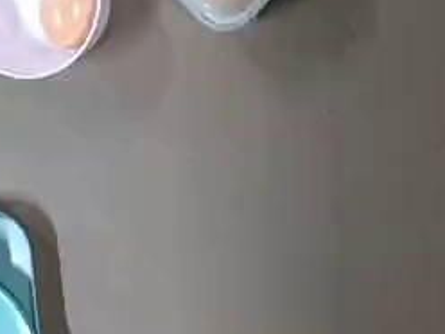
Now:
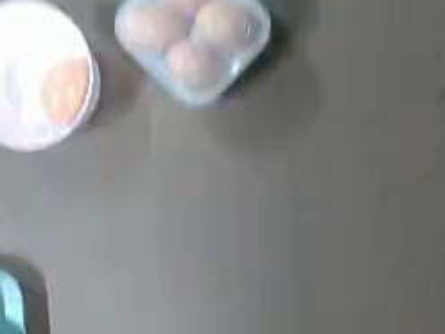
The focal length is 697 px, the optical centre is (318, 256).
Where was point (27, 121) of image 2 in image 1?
[25, 43]
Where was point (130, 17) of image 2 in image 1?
out of view
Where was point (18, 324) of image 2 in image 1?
[27, 273]
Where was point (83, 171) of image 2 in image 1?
[93, 103]
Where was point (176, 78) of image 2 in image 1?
out of view
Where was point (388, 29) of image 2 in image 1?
out of view
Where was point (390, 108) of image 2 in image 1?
out of view
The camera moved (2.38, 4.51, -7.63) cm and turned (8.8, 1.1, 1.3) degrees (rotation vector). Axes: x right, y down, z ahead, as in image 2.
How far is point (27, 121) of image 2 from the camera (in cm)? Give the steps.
In image 1: (25, 43)
Lens distortion: small
Without the rotation = (25, 43) rotated by (-8.8, -1.1, -1.3) degrees = (16, 161)
Disparity in y = 161 − 121 = 40 px
Pixels from centre = 161 − 256 = -95 px
Depth = (focal length × move down − pixels from centre × move ahead) / disparity = (697 × 4.51 − (-95) × (-7.63)) / 40 = (3143.47 − 724.85) / 40 = 2418.62 / 40 = 60.5 cm
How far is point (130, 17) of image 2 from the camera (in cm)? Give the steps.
In image 1: out of view, so can't triangulate
Depth by eye ≈ 54.1 cm
